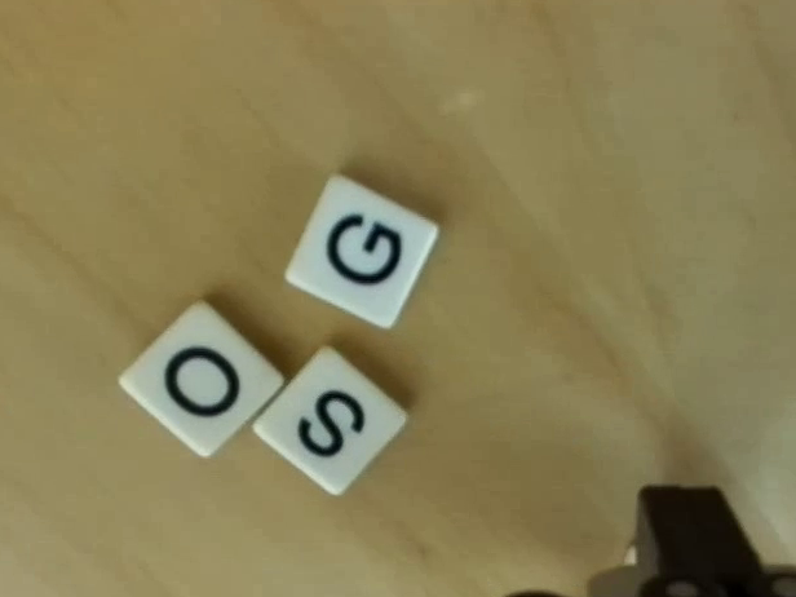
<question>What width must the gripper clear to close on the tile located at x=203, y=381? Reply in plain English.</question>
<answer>The true width of the tile located at x=203, y=381 is 1.8 cm.</answer>
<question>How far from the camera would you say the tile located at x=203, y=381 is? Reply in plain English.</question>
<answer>The range from the camera to the tile located at x=203, y=381 is 15.1 cm.</answer>
